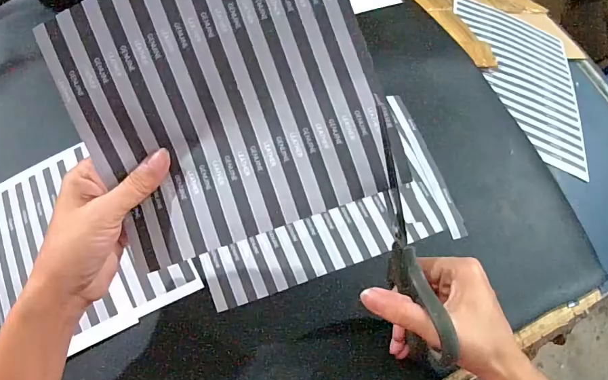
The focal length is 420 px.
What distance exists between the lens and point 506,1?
0.669 meters

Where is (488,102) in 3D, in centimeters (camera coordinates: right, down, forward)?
(24.0, -11.9, 50.0)

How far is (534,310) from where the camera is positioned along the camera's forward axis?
35.4 cm

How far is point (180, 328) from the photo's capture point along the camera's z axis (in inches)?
12.62

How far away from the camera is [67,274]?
0.227 metres

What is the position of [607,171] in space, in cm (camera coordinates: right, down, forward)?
(42.4, -4.3, 46.9)

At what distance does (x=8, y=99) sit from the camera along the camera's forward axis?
0.435 metres

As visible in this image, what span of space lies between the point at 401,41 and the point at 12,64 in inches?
21.58

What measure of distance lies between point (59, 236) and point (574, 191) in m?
0.535

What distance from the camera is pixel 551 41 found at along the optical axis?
61.2cm

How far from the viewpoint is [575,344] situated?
3.664ft

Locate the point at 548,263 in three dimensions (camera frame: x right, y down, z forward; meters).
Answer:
(0.263, 0.069, 0.384)

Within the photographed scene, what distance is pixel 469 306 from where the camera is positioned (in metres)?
0.259

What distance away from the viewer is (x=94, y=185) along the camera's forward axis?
0.824ft
